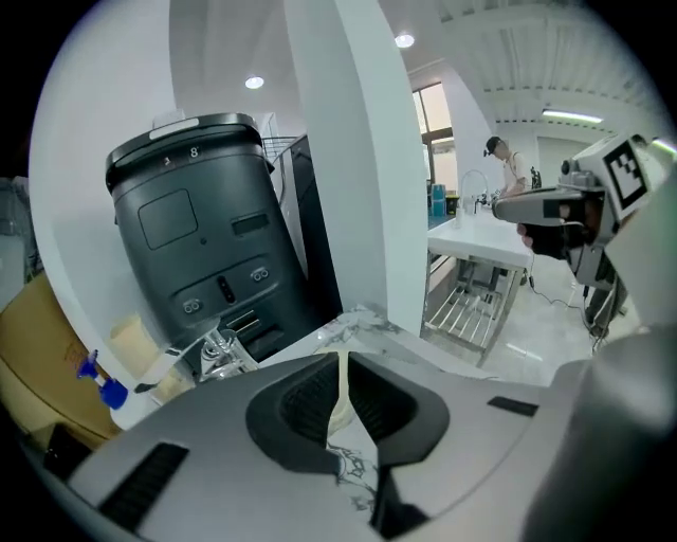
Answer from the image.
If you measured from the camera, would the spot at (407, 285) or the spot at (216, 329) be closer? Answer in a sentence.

The spot at (216, 329) is closer to the camera.

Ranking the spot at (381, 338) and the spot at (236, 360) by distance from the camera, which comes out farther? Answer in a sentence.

It would be the spot at (381, 338).

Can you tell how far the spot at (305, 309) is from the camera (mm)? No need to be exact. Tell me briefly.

Around 635 mm.

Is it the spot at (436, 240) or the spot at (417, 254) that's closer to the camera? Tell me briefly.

Going with the spot at (417, 254).

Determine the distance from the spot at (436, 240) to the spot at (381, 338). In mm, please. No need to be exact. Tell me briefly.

Roughly 614 mm.

